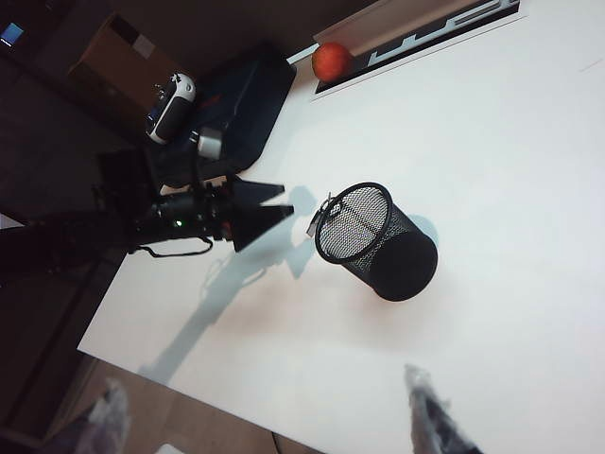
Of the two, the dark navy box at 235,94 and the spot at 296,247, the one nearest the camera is the spot at 296,247.
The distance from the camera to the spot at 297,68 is 94.0 centimeters.
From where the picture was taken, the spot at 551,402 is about 31.9 centimeters away.
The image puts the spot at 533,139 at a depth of 44.5 centimeters.
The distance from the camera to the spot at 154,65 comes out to 291.0 centimeters.
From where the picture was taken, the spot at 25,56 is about 267.2 centimeters away.
